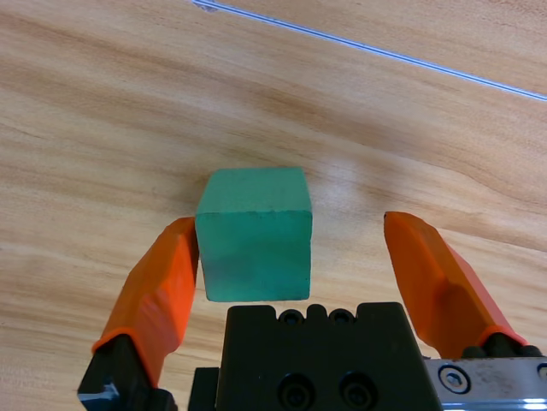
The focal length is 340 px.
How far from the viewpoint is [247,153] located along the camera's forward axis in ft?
0.478

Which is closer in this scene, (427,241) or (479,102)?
(427,241)

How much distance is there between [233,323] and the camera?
77 millimetres

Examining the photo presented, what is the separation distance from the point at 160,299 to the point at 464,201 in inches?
5.51

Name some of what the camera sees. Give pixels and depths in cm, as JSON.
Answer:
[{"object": "teal-green cube", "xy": [255, 232], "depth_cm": 11.7}]

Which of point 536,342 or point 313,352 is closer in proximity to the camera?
point 313,352

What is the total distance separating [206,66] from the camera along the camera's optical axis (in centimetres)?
12.9

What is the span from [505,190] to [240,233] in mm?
126

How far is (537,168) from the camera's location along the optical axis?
0.149m

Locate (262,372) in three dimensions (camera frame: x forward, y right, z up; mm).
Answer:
(66, -2, -32)

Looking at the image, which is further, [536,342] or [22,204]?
[536,342]

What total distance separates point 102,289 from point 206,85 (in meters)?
0.124

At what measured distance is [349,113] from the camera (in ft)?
0.452

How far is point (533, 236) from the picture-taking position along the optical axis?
16.7 centimetres

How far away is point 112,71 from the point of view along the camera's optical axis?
12.9 centimetres

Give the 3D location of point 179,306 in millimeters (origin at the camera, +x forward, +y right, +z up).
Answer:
(106, -30, -31)

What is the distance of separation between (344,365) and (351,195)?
9.8 cm

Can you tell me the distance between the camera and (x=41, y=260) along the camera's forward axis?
0.172m
